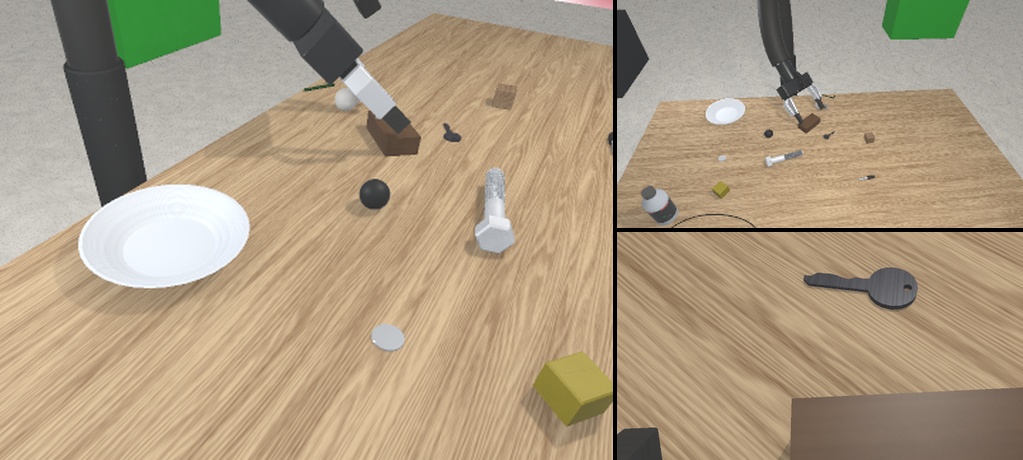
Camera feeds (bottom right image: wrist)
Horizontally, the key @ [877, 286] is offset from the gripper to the right.
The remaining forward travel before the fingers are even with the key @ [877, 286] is 0.087 meters.
